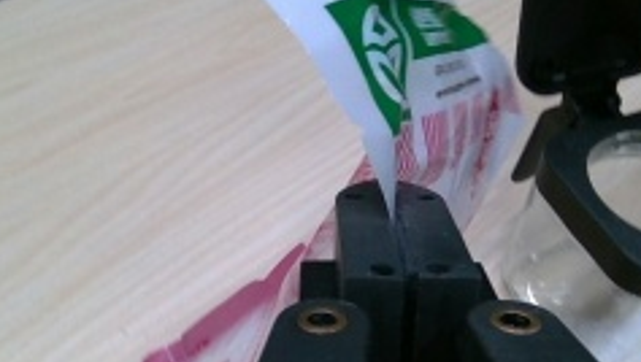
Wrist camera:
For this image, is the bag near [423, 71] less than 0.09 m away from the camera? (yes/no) no
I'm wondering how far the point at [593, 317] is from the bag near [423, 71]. 0.190 m
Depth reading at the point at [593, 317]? 0.254 m
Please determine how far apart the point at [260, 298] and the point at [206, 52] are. 0.204 m
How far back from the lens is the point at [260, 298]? 0.269 m
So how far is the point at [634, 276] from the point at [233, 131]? 0.235 m
